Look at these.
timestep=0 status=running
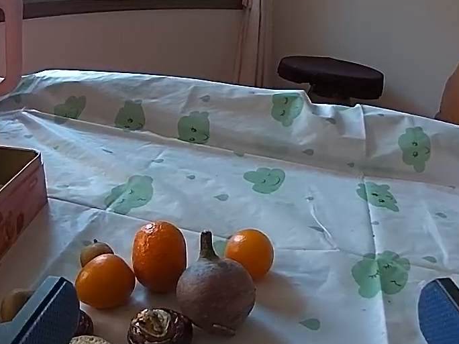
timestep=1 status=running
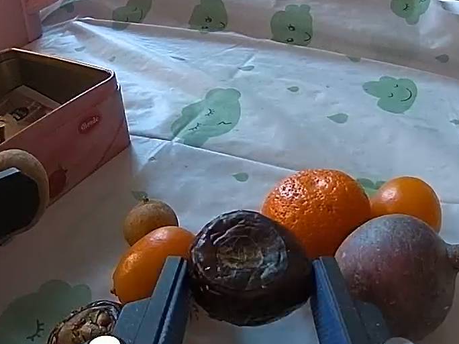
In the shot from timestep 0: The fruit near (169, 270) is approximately four centimetres in width.
